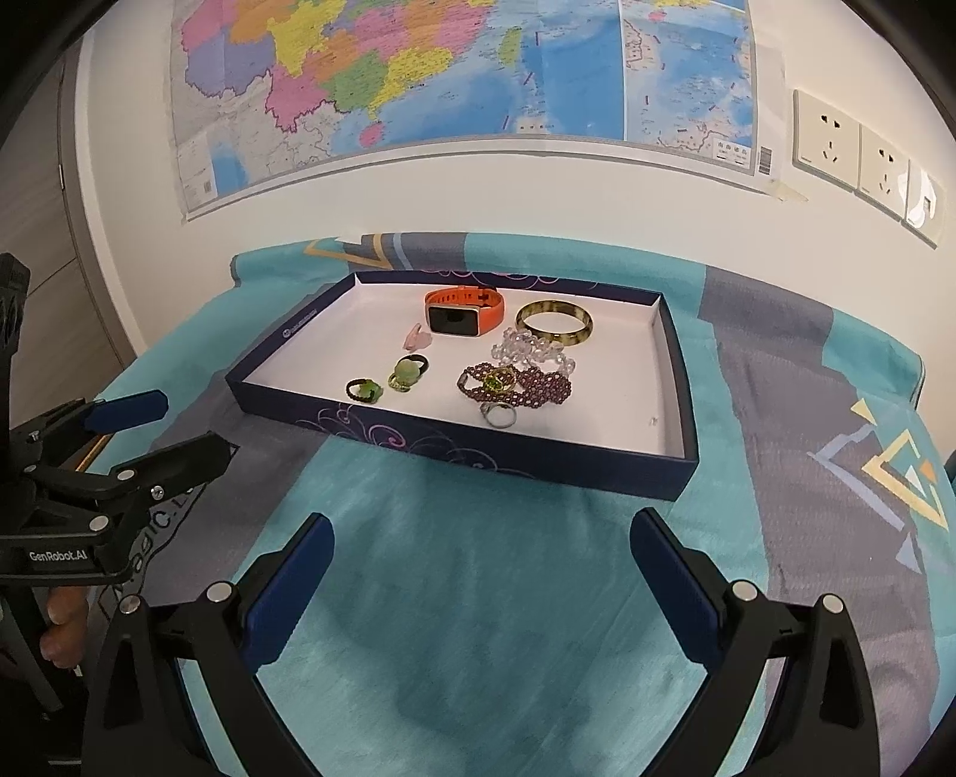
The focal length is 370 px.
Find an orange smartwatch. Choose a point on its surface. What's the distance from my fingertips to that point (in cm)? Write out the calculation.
Where the fingertips would meet: at (483, 514), depth ≈ 12.9 cm
Orange smartwatch: at (469, 311), depth ≈ 26.8 cm
Ahead = object depth - fingertip depth = 26.8 - 12.9 = 13.9 cm
Right of the fingertips ≈ -0.9 cm
Down from the fingertips ≈ -11.3 cm
Distance = √(ahead² + right² + down²) = √(13.9² + (-0.9)² + (-11.3)²) = 17.9 cm
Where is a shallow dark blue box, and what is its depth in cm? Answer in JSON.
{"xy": [655, 476], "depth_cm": 15.4}
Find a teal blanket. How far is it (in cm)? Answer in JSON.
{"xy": [483, 624], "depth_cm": 13.0}
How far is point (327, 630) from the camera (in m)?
0.13
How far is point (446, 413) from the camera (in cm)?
22.0
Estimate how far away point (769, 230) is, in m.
0.25
